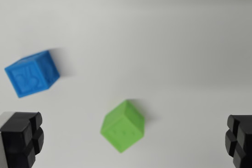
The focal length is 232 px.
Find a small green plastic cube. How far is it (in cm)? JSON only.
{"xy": [122, 126], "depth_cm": 38.6}
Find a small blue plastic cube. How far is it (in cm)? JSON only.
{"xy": [31, 74], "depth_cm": 36.7}
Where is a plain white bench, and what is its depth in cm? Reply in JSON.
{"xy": [172, 16], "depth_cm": 38.5}
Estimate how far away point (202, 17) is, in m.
0.385
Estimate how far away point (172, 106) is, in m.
0.432
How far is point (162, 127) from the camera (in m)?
0.445
